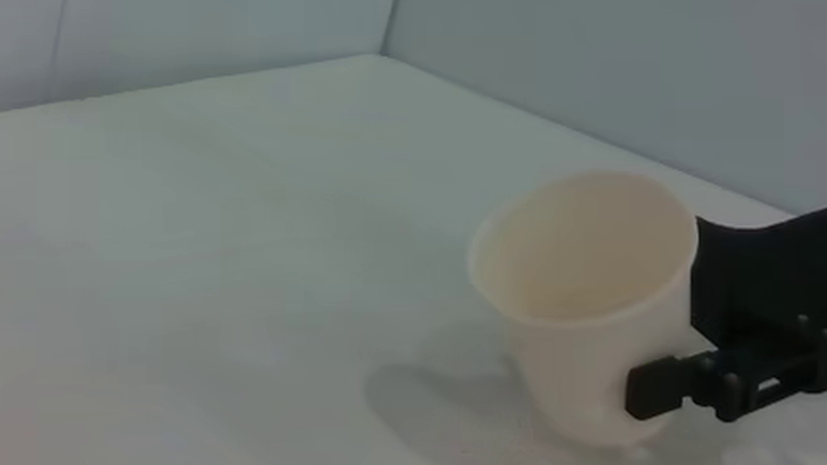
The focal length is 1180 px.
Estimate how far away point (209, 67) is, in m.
0.77
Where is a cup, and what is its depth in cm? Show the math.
Position in the image: (582, 267)
Opposite edges: (513, 354), (691, 262)
Apparent size = √((691 − 513)² + (354 − 262)²) = 200 px
Physical size ≈ 7.2 cm
Depth = focal length × physical size / apparent size = 1180 × 7.2 / 200 = 42.5 cm
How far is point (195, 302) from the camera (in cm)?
47.0
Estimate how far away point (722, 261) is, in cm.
41.1
